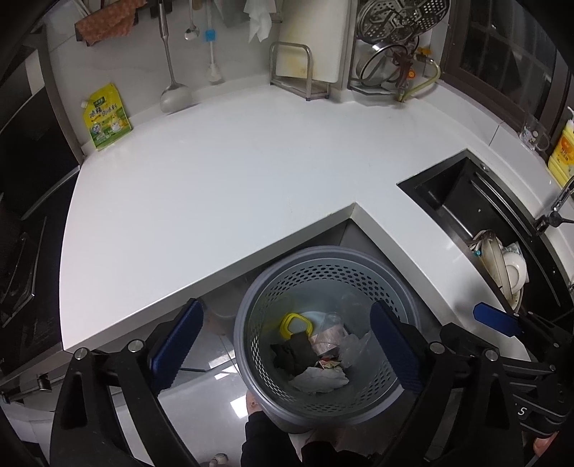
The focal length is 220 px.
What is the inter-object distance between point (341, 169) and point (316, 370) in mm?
382

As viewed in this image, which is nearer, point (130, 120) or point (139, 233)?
point (139, 233)

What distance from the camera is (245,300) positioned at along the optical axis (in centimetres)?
29.0

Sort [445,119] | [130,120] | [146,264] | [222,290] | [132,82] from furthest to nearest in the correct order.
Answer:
1. [445,119]
2. [130,120]
3. [132,82]
4. [222,290]
5. [146,264]

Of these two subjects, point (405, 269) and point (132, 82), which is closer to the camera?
point (405, 269)

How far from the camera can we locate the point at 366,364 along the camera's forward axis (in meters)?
0.381

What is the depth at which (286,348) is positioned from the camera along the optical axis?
43.4 centimetres

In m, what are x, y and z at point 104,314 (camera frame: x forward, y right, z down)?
(0.194, -0.230, 0.093)

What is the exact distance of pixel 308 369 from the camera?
0.398m

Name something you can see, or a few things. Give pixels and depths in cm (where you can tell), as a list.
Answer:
- black sink [477, 223]
- black cloth [294, 354]: 43.1 cm
- yellow-green refill pouch [107, 116]
- grey perforated trash bin [258, 298]: 30.7 cm
- cutting board rack [305, 68]: 46.5 cm
- yellow bottle [563, 150]

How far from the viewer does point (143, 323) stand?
0.723 ft

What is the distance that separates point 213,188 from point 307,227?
154 millimetres

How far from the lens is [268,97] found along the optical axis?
0.540 m

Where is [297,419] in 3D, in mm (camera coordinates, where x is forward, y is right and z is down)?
(203, 12, 218)

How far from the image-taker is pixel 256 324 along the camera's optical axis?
0.325 m

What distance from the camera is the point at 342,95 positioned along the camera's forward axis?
1.698 feet

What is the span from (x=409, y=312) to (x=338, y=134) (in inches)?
14.19

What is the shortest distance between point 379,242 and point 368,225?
0.097 feet
